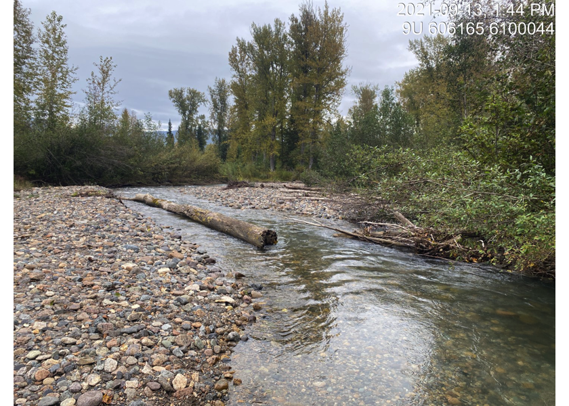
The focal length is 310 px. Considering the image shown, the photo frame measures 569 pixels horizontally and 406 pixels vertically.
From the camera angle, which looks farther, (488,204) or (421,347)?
(488,204)

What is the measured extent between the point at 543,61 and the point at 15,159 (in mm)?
20718

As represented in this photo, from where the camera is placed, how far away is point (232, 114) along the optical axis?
1362 inches

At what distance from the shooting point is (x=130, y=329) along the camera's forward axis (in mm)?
3172

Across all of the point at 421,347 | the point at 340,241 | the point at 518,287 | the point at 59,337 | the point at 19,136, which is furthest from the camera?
the point at 19,136

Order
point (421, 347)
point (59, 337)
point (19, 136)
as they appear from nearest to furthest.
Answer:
point (59, 337) < point (421, 347) < point (19, 136)

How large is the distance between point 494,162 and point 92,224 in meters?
8.75

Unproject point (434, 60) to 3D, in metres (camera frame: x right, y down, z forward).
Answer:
(12.46, -11.84, 25.70)

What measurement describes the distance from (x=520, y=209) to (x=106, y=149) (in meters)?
20.7

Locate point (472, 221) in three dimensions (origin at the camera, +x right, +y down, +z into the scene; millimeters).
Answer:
(3347, 332, 5512)

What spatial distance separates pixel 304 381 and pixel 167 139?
89.7ft

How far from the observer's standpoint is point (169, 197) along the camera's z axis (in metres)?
16.0

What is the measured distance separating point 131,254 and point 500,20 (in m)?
7.73

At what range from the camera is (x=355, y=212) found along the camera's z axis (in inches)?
394

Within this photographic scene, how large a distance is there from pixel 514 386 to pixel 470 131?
486cm

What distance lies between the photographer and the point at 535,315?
4.08 m

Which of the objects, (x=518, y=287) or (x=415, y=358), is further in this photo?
(x=518, y=287)

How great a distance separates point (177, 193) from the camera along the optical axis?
18.1 meters

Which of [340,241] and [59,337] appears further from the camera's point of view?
[340,241]

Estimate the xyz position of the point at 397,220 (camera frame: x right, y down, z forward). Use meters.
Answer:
(3.16, 0.48, 8.68)

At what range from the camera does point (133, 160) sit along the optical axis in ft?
68.6

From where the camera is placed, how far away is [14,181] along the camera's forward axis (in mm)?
14953

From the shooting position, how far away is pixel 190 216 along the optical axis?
10.5m
